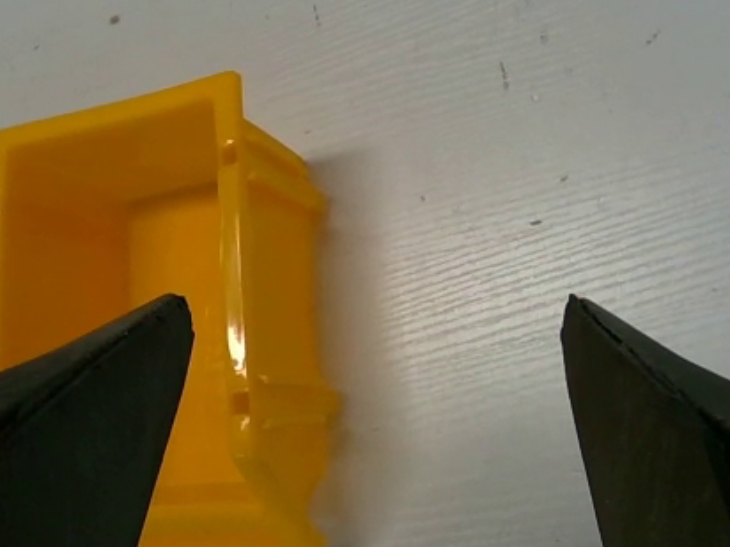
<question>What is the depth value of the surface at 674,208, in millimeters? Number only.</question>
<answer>267</answer>
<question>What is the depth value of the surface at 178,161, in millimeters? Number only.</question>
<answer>309</answer>
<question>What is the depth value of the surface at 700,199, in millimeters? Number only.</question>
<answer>263</answer>
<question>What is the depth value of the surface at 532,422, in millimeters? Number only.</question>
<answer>274</answer>
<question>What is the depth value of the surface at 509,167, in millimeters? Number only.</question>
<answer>294</answer>
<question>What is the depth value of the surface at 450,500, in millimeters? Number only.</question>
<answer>281</answer>
